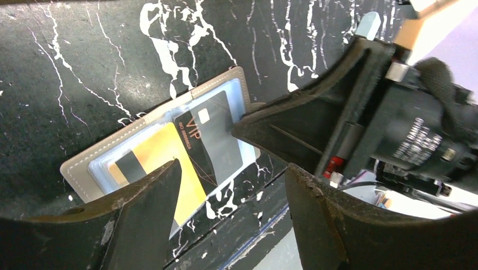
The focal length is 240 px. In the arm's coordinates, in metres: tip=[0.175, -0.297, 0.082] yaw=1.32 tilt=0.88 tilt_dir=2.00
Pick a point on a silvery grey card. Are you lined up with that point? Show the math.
Silvery grey card: pixel (222, 140)
Going straight down, the gripper lands at: (179, 140)
Gap right in the image: about 0.043 m
Gap up in the image: about -0.013 m
Image right, in the arm's axes = (cos(yaw), sin(yaw)) = (cos(1.32), sin(1.32)) = (0.248, 0.969)
Image up, in the arm's axes = (-sin(yaw), cos(yaw)) = (-0.969, 0.248)
Move = gap right * image right + gap up * image up = 0.043 * (0.248, 0.969) + (-0.013) * (-0.969, 0.248) = (0.023, 0.038) m
New position = tip + move = (0.175, -0.297) + (0.023, 0.038) = (0.198, -0.259) m
Distance to move = sqrt(0.023^2 + 0.038^2) = 0.044 m
Lined up (within 0.02 m)? 0.044 >= 0.02, so no
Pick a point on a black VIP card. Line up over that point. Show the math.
Black VIP card: pixel (194, 140)
Going straight down, the gripper lands at: (179, 140)
Gap right in the image: about 0.014 m
Gap up in the image: about -0.004 m
Image right, in the arm's axes = (cos(yaw), sin(yaw)) = (cos(1.32), sin(1.32)) = (0.248, 0.969)
Image up, in the arm's axes = (-sin(yaw), cos(yaw)) = (-0.969, 0.248)
Move = gap right * image right + gap up * image up = 0.014 * (0.248, 0.969) + (-0.004) * (-0.969, 0.248) = (0.007, 0.013) m
New position = tip + move = (0.175, -0.297) + (0.007, 0.013) = (0.182, -0.284) m
Distance to move = sqrt(0.007^2 + 0.013^2) = 0.015 m
Lined up before the move (within 0.02 m)? 0.015 < 0.02, so yes
